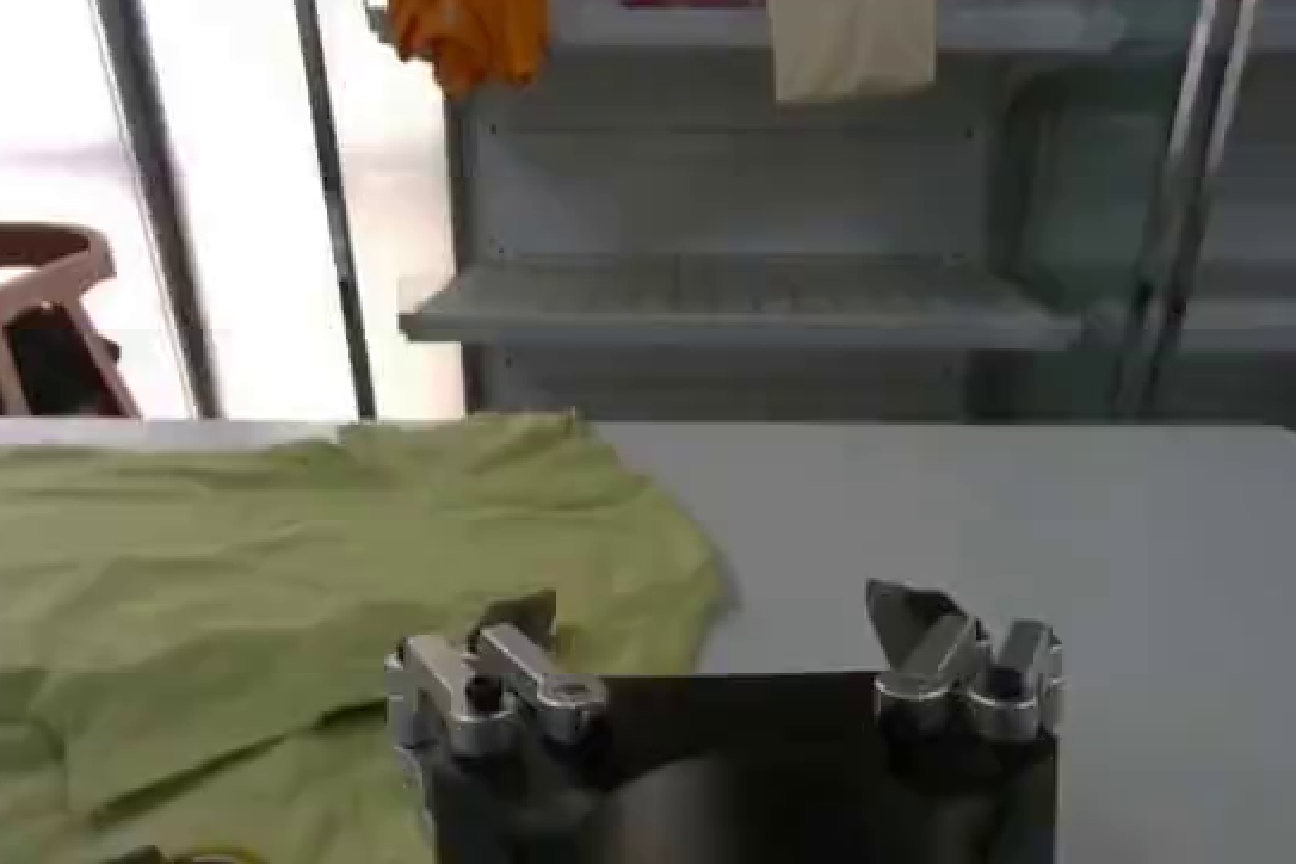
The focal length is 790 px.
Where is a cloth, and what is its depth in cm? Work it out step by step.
Location: (850, 32)
Opposite edges: (774, 44), (934, 44)
Span in pixels = 934 - 774 = 160 px
Physical span ≈ 18.8 cm
Depth = focal length · physical span / span in pixels = 790 · 18.8 / 160 = 92.8 cm
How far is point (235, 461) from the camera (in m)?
0.457
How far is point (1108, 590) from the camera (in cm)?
34.8
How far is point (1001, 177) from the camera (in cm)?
131.8
